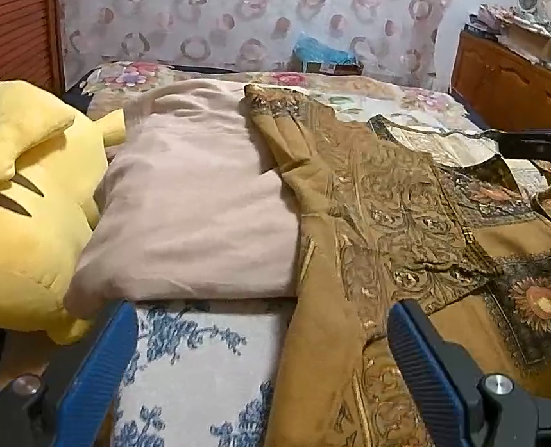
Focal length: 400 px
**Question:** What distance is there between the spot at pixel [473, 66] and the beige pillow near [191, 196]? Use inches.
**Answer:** The distance is about 90.8 in.

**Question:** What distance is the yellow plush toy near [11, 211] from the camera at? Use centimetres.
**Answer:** Somewhere near 36.3 cm.

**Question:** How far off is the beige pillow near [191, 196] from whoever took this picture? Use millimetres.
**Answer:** Looks like 251 mm.

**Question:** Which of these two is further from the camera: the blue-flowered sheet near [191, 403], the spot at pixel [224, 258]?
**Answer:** The spot at pixel [224, 258], it's more distant.

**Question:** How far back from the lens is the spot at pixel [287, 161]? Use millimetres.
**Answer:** Approximately 269 mm.

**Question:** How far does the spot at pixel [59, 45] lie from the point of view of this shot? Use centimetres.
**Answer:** I'd estimate 101.3 cm.

